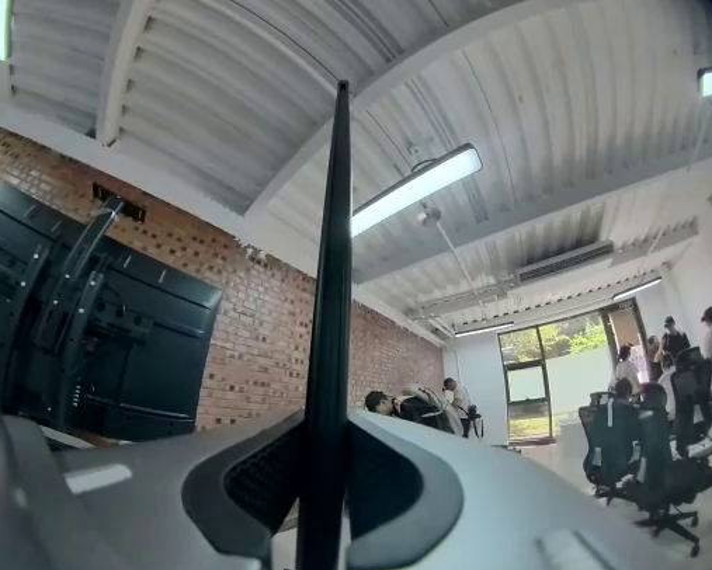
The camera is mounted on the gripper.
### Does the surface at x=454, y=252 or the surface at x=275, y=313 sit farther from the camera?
the surface at x=454, y=252

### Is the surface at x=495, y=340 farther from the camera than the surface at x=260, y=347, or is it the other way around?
the surface at x=495, y=340

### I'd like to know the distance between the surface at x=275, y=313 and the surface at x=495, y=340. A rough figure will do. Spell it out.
four hundred three centimetres

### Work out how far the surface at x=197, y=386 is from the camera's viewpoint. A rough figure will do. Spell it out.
fifty-eight centimetres

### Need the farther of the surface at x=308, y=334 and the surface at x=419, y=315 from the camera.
the surface at x=419, y=315

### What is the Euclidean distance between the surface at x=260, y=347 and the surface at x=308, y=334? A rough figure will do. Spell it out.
forty-seven centimetres

